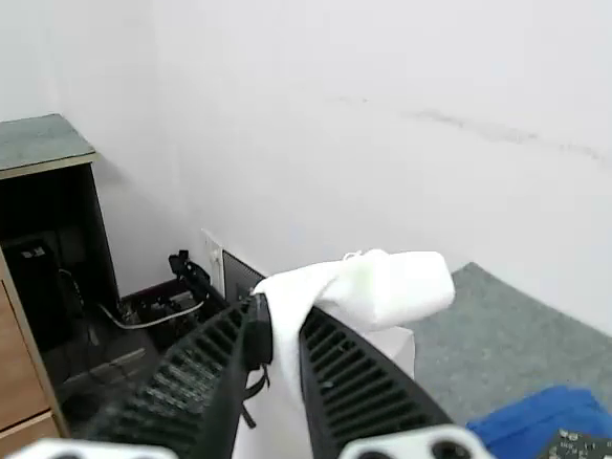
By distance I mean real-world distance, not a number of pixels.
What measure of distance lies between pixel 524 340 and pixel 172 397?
67.2cm

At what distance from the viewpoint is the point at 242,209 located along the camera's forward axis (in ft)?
4.284

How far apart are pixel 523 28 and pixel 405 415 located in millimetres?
625

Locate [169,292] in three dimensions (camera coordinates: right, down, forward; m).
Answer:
(-0.488, 0.226, 1.691)

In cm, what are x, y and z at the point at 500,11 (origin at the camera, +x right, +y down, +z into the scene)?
(24.3, -27.3, 60.2)

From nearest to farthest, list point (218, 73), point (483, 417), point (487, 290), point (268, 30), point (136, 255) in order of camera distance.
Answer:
point (483, 417), point (487, 290), point (268, 30), point (218, 73), point (136, 255)

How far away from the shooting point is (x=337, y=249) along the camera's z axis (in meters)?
1.034

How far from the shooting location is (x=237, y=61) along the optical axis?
3.575ft

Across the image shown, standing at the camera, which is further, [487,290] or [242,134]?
[242,134]

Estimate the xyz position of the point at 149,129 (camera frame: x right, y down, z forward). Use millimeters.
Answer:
(-486, -311, 1466)

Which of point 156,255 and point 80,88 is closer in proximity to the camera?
point 80,88

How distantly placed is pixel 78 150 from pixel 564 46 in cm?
115.2

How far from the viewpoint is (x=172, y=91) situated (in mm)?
1407

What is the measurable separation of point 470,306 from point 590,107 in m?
0.333

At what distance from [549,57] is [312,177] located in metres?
0.524

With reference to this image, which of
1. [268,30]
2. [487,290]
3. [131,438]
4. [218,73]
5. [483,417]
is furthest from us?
[218,73]

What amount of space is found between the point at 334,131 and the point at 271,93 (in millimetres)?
205

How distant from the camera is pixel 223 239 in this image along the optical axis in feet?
4.841

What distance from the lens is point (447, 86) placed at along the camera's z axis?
691 mm

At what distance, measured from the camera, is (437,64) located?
0.694 m

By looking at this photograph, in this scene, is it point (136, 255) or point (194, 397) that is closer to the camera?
point (194, 397)

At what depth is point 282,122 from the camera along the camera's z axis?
1.033 metres

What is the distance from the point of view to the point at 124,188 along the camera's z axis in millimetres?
1489
